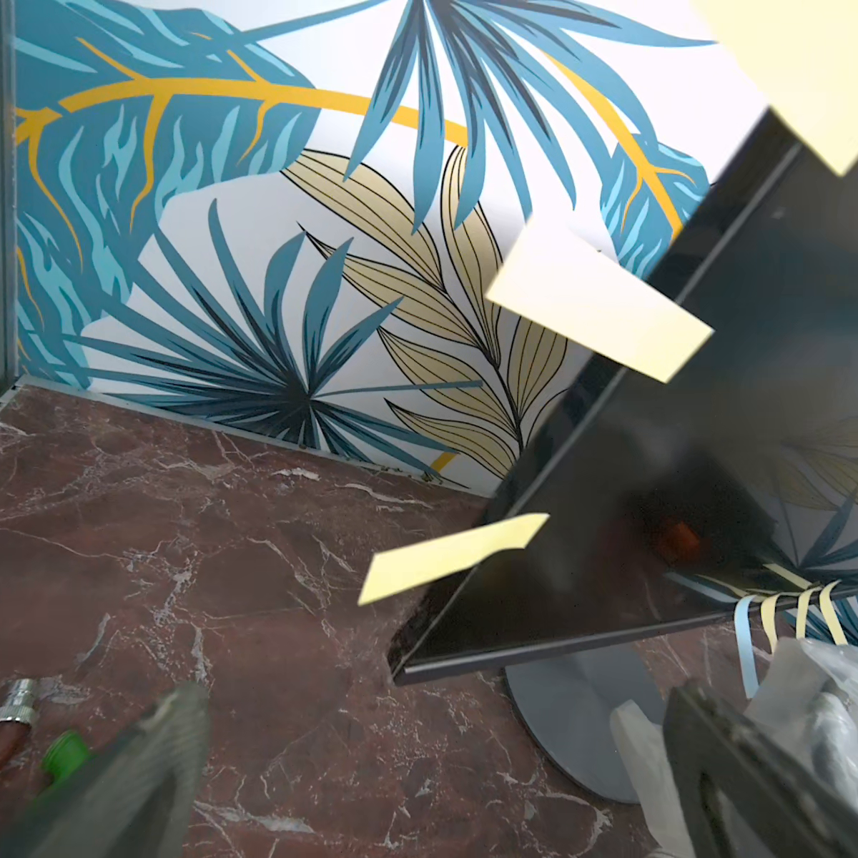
### How far is it from the fingertips to the pale yellow sticky note at pixel 558,281 in cm? Answer in JSON.
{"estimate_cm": 9}

